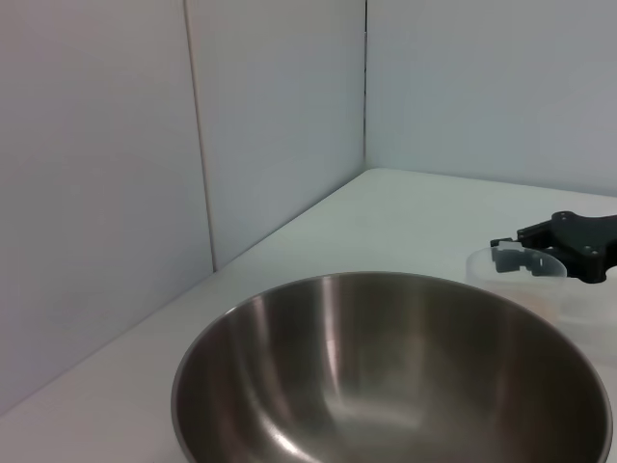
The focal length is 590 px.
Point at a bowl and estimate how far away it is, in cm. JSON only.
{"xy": [395, 370], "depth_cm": 41.6}
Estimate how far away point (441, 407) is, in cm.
39.7
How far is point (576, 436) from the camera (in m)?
0.315
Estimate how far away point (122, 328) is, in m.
0.515
